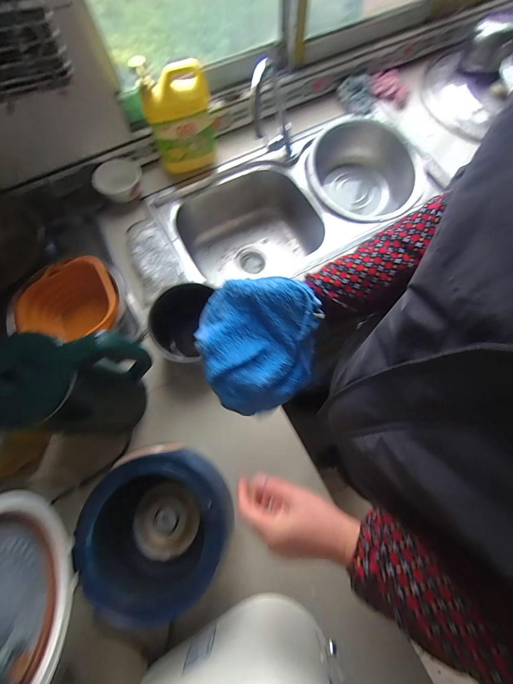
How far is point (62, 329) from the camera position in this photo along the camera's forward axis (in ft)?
2.236

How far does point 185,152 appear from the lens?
763mm

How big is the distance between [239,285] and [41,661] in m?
0.466

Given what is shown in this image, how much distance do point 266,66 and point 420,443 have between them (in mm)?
738

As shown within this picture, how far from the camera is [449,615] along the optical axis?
262mm

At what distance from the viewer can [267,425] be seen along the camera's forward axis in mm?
624

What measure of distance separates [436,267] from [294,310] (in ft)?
0.643

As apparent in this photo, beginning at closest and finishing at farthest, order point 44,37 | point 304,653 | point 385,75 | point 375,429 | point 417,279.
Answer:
point 417,279, point 375,429, point 304,653, point 44,37, point 385,75

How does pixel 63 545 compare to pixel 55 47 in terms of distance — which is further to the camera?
pixel 55 47

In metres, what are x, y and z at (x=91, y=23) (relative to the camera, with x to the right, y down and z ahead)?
(-0.324, -0.625, 0.585)

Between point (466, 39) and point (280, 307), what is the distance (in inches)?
54.41

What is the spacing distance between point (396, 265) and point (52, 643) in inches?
23.45

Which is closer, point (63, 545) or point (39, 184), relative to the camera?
point (63, 545)

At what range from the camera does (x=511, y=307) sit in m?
0.182

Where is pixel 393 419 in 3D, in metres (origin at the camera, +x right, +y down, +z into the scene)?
(0.133, 0.075, 0.290)

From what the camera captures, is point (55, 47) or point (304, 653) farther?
point (55, 47)

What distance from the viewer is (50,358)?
1.290 ft

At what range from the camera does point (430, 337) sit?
0.795 ft

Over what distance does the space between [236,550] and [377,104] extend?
1280mm

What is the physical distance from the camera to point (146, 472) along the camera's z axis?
441 mm

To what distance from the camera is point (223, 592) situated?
56.1 cm

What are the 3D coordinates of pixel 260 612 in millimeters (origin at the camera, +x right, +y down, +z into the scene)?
(6, 398, 444)

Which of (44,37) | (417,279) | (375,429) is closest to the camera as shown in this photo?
(417,279)
